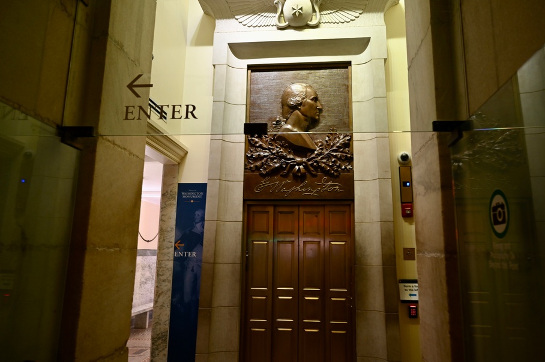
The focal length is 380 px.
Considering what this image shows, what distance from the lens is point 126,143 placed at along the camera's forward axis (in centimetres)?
235

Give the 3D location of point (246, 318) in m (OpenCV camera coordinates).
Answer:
(-0.35, 1.90, 5.32)

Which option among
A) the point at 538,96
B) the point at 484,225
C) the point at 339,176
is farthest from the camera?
the point at 339,176

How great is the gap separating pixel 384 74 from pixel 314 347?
390 cm

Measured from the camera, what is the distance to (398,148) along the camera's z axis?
529 cm

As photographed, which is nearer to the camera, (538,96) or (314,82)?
(538,96)

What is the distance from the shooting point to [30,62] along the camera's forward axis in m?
1.83

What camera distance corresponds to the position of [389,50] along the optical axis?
5422 mm

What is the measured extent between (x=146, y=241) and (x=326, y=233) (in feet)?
24.6

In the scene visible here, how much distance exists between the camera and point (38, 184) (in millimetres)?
1836

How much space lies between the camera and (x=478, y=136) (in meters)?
1.63

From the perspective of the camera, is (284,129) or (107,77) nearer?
(107,77)

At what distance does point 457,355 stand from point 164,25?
255cm

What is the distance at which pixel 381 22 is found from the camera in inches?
213

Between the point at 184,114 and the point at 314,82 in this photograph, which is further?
the point at 314,82

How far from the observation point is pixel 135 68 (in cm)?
223

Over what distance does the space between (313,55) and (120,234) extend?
3.97m

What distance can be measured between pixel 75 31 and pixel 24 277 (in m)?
1.29

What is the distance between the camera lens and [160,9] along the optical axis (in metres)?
2.45

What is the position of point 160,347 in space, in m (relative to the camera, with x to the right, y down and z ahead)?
(-1.50, 2.23, 5.20)

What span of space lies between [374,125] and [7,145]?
4.12 meters

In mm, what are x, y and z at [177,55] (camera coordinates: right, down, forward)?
(-658, -871, 2666)

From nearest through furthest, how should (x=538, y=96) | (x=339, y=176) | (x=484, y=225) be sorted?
(x=538, y=96) < (x=484, y=225) < (x=339, y=176)
